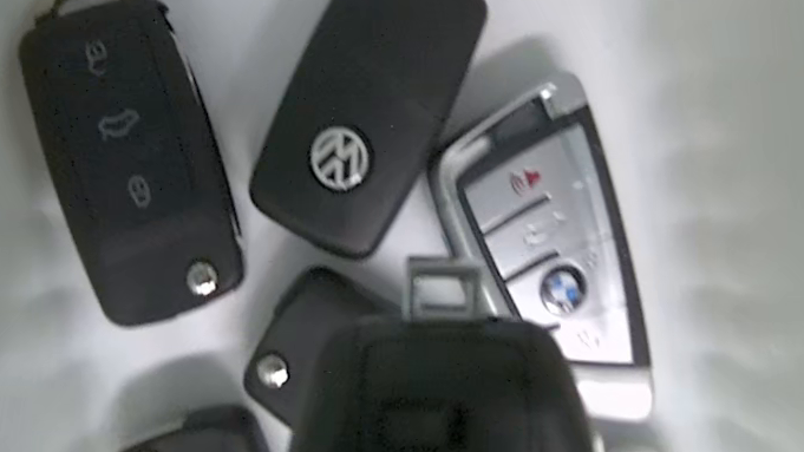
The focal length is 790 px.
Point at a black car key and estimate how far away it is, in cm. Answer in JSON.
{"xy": [121, 118], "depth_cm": 16.6}
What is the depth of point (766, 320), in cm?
16.4
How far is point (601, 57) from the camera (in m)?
0.19
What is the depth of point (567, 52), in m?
0.19
